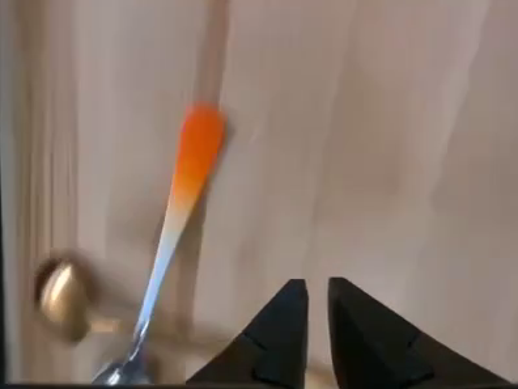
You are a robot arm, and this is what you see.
In this photo, which edge of the orange-handled spoon at (182, 182) faces toward the gold spoon at (64, 299): left or right?
A: right B: left
Answer:
B
Once the image is turned upside down by a half-turn rotation, is the orange-handled spoon at (182, 182) on the right or left of the gold spoon at (64, 299)?
A: right B: left
Answer:
B
Using screen coordinates where y increases downward, is the dy needed to move a cursor from the orange-handled spoon at (182, 182) to the gold spoon at (64, 299) negative or positive?
A: positive B: negative
Answer:
A
